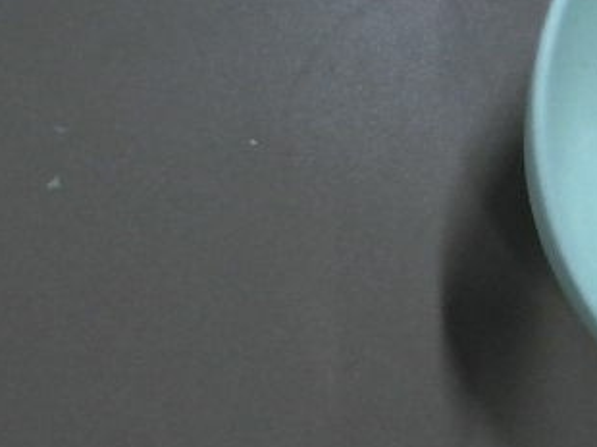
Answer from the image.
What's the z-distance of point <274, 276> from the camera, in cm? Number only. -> 21.8
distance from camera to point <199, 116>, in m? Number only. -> 0.224
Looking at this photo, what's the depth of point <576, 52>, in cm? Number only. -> 20.0
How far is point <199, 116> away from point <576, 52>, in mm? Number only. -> 91
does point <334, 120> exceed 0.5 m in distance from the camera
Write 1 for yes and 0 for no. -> 0
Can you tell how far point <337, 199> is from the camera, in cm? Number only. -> 22.2
